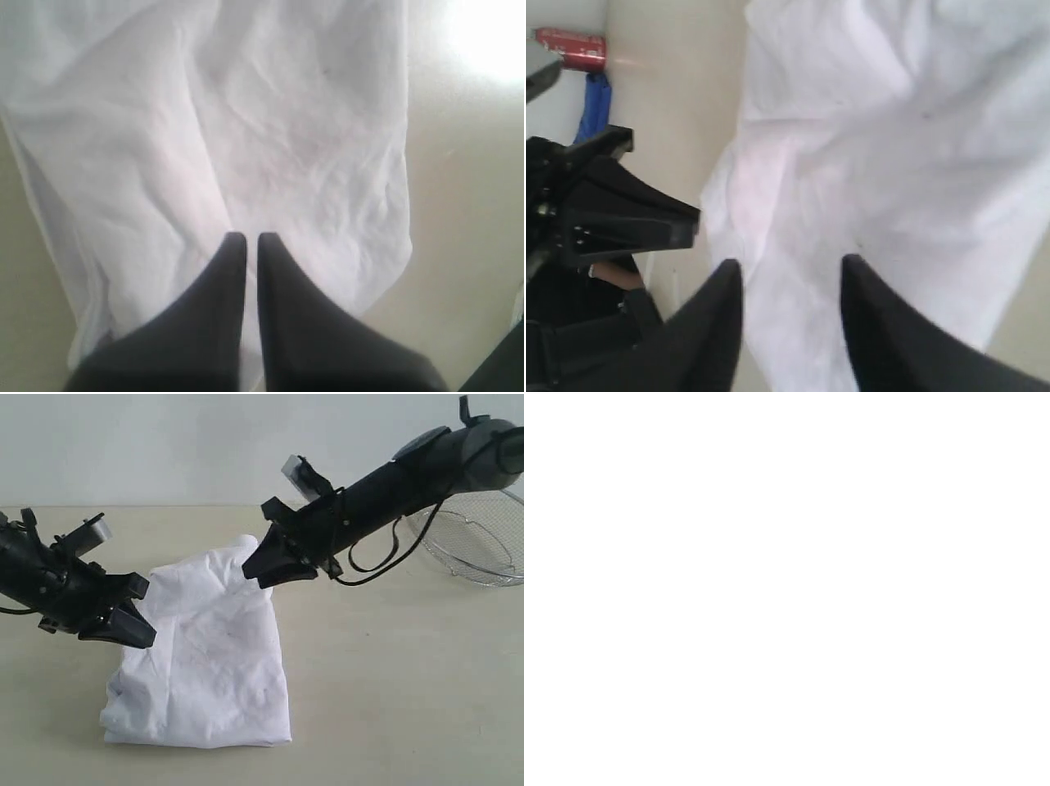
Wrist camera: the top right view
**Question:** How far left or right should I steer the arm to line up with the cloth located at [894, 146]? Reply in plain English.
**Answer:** The off-center distance of the cloth located at [894, 146] from the gripper centerline is 5.8 cm to the right.

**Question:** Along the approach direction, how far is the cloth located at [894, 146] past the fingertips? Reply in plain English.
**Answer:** The forward offset of the cloth located at [894, 146] from the gripper's fingertips along the tool axis is 10.9 cm.

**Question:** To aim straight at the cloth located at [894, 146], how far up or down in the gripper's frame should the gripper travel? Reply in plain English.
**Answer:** In the wrist view, the vertical jog that puts the tool tip in line with the cloth located at [894, 146] is 1.4 cm up.

